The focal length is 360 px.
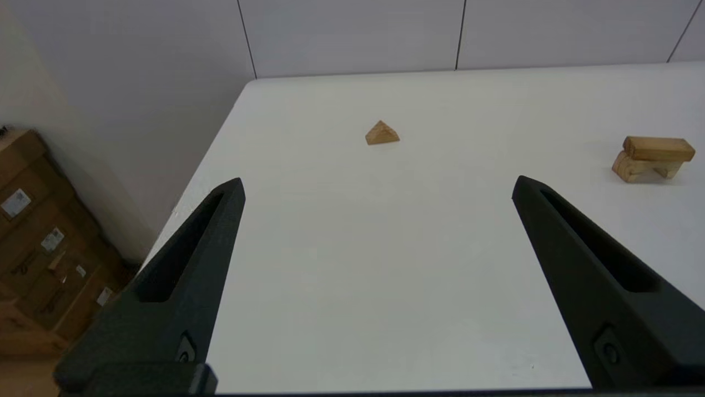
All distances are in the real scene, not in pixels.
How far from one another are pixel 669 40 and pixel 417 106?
505 millimetres

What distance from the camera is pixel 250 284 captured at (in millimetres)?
350

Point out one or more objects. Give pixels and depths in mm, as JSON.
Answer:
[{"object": "triangular building blocks", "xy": [382, 134], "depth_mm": 524}]

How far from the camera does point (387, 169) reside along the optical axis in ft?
1.567

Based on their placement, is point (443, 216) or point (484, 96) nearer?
point (443, 216)

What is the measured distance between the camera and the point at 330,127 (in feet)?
1.858

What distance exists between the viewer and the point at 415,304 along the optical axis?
0.324 m

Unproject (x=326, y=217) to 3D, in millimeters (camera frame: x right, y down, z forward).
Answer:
(-30, 23, 414)

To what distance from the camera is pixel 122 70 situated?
29.03 inches

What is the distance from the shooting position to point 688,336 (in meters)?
0.064

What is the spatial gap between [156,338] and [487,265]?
334 mm

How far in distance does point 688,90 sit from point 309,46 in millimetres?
669

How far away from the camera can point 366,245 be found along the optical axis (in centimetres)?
38.1

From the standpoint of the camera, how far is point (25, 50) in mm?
763

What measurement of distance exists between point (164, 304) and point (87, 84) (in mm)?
899

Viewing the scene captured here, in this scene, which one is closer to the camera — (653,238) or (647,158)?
(653,238)

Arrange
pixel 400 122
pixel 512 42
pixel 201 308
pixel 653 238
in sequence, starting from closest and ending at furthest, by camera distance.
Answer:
1. pixel 201 308
2. pixel 653 238
3. pixel 400 122
4. pixel 512 42

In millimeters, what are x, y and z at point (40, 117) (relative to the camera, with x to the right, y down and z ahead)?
(-758, -197, 876)
